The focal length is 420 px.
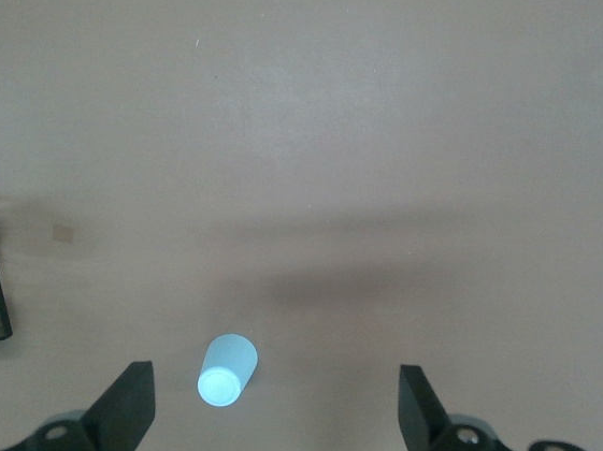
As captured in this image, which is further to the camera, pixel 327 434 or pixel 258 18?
pixel 327 434

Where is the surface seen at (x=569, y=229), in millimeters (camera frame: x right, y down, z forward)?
(373, 5, 569)

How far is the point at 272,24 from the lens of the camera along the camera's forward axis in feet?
1.75

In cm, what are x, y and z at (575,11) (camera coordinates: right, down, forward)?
(35.0, -27.4, 51.8)

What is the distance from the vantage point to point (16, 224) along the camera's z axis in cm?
59.7

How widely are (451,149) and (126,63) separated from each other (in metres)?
0.45

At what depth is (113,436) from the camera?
121mm

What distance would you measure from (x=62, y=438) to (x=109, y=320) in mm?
567

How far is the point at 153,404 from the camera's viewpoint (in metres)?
0.18

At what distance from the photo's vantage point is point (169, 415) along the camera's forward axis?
645 millimetres

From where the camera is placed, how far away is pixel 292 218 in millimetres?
580

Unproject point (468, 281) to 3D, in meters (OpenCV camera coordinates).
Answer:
(0.237, 0.080, 0.588)

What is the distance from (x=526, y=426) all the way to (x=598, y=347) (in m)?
0.16

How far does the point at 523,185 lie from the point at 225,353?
0.47 m

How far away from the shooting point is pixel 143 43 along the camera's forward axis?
54.4cm

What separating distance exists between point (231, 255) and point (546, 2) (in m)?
0.53

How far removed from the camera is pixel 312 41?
0.54 m

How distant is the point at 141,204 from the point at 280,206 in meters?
0.20

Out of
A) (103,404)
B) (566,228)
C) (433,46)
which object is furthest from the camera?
(566,228)

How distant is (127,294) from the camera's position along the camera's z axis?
0.61 m

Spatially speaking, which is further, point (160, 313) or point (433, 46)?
point (160, 313)

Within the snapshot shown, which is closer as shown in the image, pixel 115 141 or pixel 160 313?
pixel 115 141

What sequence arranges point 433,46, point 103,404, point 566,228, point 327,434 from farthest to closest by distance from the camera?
point 327,434, point 566,228, point 433,46, point 103,404
